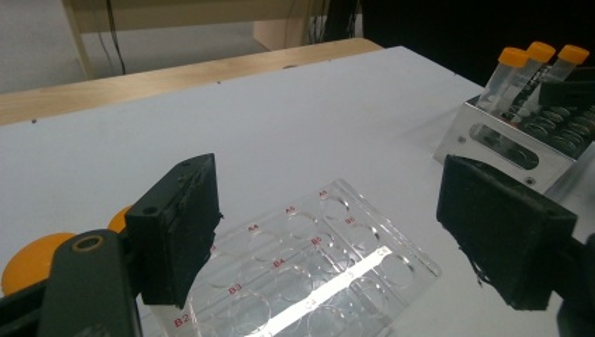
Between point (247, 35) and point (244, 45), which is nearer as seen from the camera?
point (244, 45)

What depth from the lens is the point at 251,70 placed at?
48.5 cm

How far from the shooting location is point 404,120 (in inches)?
15.76

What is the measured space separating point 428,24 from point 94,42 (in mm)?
1444

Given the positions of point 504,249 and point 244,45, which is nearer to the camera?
point 504,249

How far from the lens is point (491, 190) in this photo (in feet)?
0.258

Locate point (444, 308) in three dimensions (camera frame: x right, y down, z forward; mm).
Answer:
(105, 100, 216)

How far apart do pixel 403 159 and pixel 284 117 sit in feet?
0.477

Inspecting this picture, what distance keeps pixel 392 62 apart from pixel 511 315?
43.8 cm

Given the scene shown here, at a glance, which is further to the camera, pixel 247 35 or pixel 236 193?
pixel 247 35

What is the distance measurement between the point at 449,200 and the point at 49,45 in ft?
8.038

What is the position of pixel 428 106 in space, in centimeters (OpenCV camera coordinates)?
(18.9, -9.0, 43.8)

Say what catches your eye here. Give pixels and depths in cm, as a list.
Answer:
- plate (302, 267): 14.9 cm

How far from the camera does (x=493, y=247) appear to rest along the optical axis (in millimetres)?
78

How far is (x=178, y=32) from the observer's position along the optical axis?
86.97 inches

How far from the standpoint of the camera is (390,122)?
1.279 ft

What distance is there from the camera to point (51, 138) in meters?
0.285

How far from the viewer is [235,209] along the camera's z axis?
0.834ft
